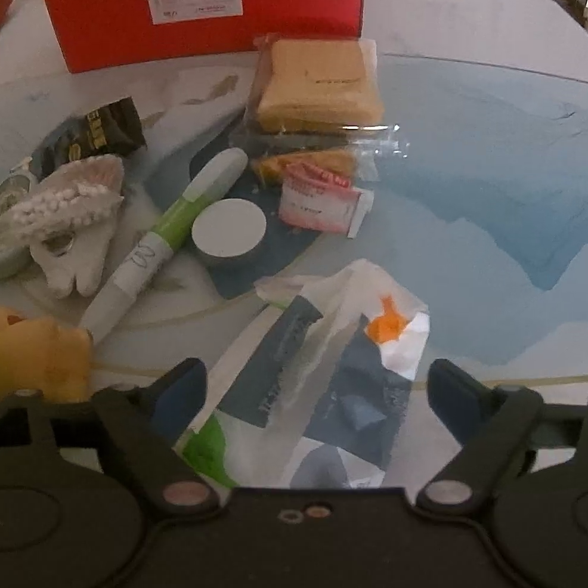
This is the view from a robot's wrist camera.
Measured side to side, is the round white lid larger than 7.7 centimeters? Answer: nope
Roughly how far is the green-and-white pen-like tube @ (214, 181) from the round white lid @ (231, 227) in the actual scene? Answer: about 3.1 centimeters
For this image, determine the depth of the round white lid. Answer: about 22.4 centimeters
